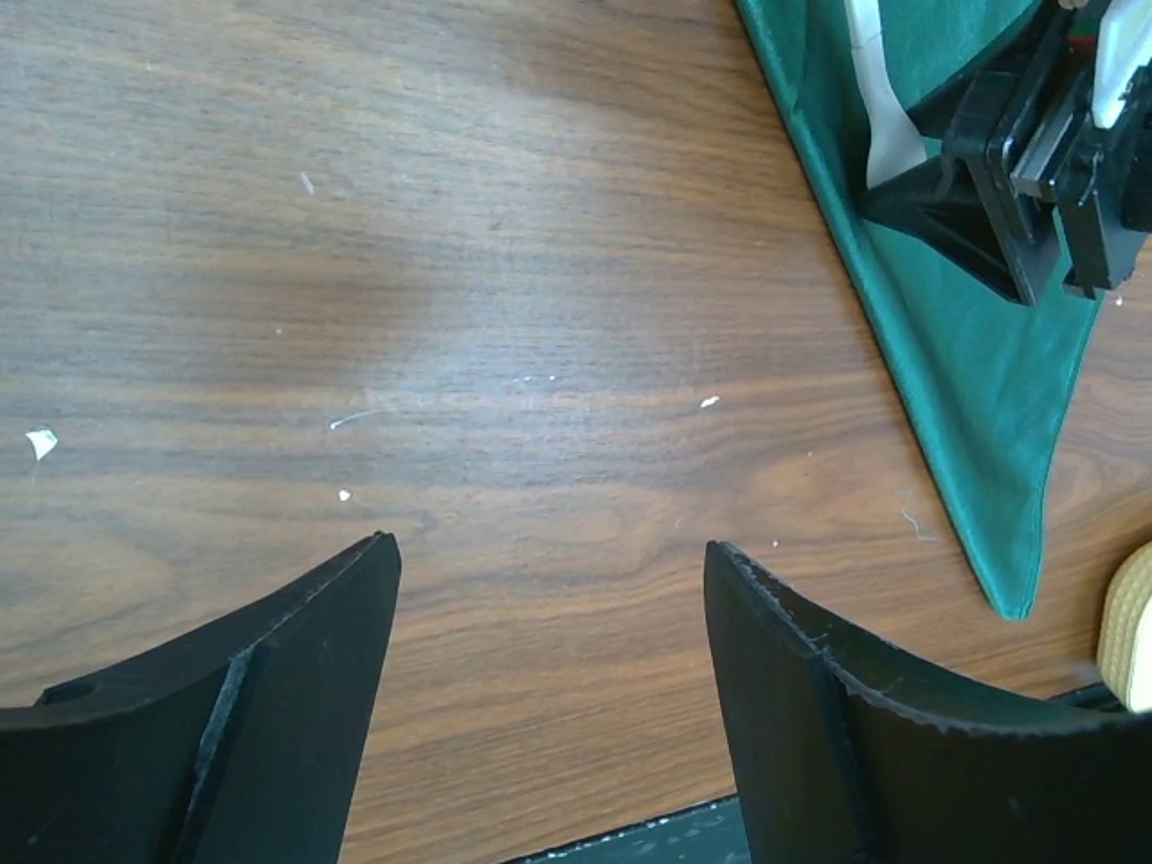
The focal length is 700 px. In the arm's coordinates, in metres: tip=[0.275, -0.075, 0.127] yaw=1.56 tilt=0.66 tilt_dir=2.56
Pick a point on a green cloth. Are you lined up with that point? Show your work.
Green cloth: at (981, 368)
Going straight down, the gripper lands at: (433, 415)
Error right in the image ≈ 0.284 m
Error up in the image ≈ -0.004 m
Image right, in the arm's axes = (cos(yaw), sin(yaw)) = (cos(1.56), sin(1.56)) = (0.011, 1.000)
Image up, in the arm's axes = (-sin(yaw), cos(yaw)) = (-1.000, 0.011)
Move = error right × image right + error up × image up = 0.284 × (0.011, 1.000) + (-0.004) × (-1.000, 0.011) = (0.007, 0.284) m
Goal = tip + move = (0.275, -0.075) + (0.007, 0.284) = (0.282, 0.209) m
Length of the move = √(0.007² + 0.284²) = 0.284 m
Lined up (within 0.02 m)? 0.284 ≥ 0.02, so no
